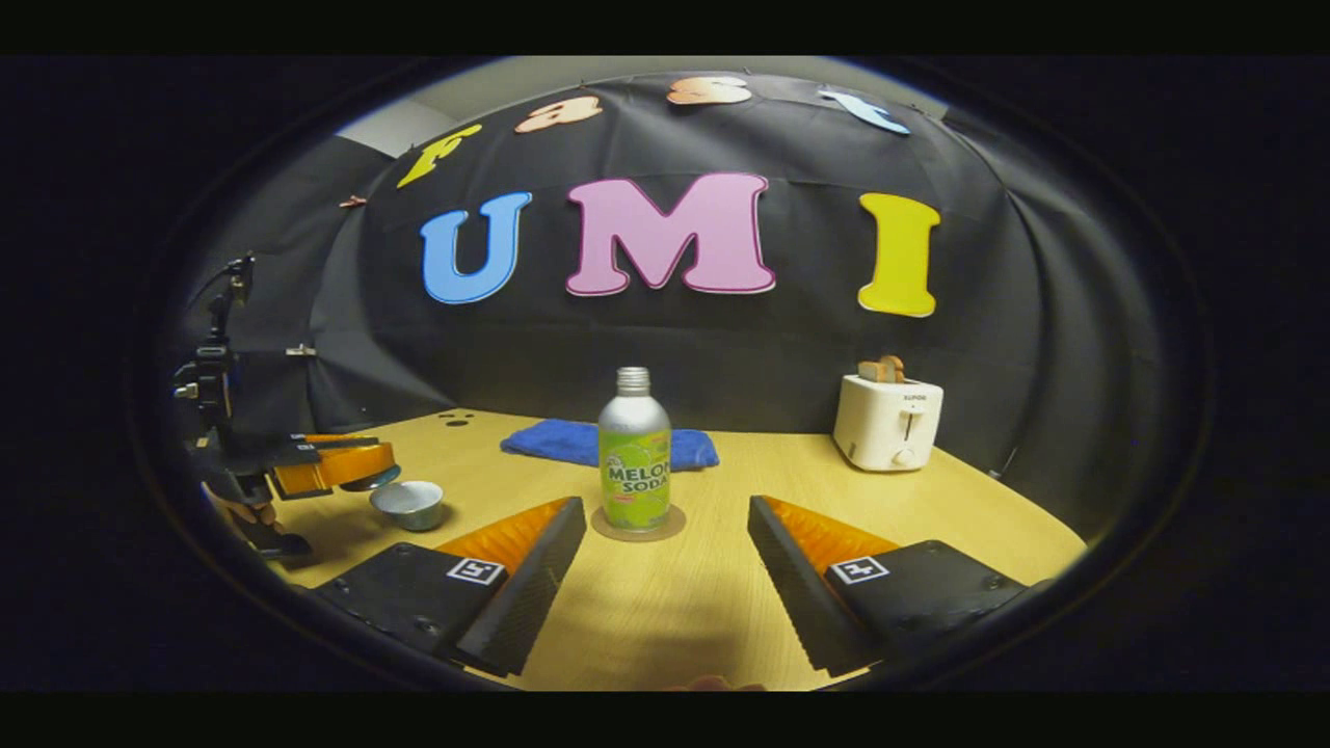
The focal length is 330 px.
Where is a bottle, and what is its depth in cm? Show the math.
Pixel: (635, 422)
Edges: (599, 449), (669, 449)
Apparent span = 669 - 599 = 70 px
Actual span: about 6.3 cm
Distance = focal length * actual span / apparent span = 330 * 6.3 / 70 = 29.7 cm
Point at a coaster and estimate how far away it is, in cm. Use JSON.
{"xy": [671, 528], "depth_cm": 32.3}
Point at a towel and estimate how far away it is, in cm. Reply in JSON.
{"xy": [556, 439], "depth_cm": 54.5}
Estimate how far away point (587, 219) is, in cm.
55.6
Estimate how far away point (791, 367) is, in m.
0.593
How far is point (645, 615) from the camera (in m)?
0.191
